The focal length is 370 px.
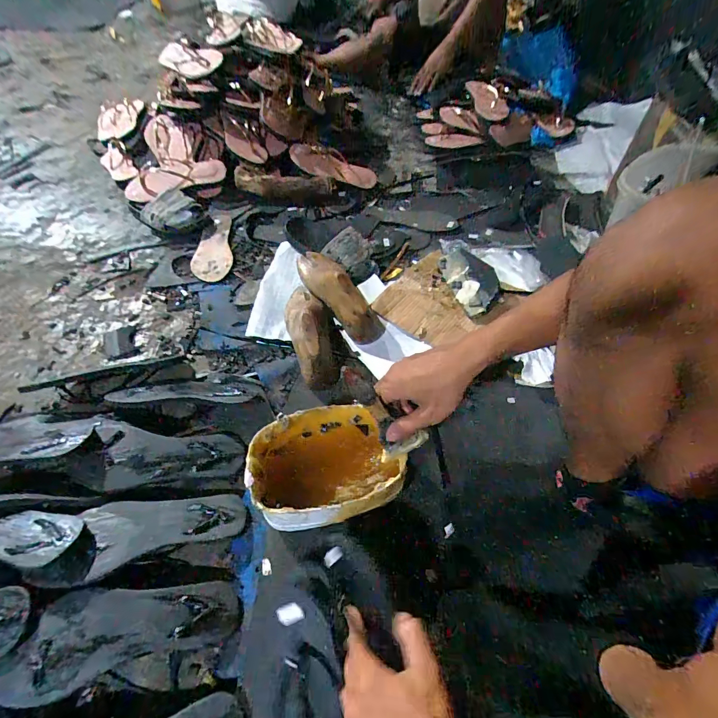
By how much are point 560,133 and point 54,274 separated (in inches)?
53.51

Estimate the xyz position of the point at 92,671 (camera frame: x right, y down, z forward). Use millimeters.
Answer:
(-280, 329, 393)

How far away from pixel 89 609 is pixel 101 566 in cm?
4.3

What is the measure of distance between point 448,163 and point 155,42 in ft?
5.445

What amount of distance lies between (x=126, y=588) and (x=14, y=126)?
4.812ft

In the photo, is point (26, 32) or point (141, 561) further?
point (26, 32)

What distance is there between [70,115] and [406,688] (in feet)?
5.417

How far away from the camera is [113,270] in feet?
2.693

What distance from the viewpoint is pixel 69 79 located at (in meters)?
1.341

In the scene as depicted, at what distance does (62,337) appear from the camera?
0.729m

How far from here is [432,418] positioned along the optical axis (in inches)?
15.71

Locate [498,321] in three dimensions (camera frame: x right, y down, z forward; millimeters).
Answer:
(141, -38, 378)

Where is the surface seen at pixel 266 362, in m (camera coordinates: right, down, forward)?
(-0.164, 0.007, 0.662)

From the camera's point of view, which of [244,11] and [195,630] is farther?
[244,11]

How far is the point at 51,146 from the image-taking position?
1095mm

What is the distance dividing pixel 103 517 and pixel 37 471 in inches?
4.50

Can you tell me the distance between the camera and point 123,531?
47.3 centimetres

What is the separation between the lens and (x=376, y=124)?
0.861m

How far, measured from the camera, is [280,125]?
972 millimetres

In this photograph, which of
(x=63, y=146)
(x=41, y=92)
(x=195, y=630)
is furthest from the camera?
(x=41, y=92)

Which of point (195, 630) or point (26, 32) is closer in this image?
point (195, 630)

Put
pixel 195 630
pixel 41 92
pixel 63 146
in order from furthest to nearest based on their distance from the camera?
pixel 41 92
pixel 63 146
pixel 195 630

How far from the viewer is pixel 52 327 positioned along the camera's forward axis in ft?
2.455
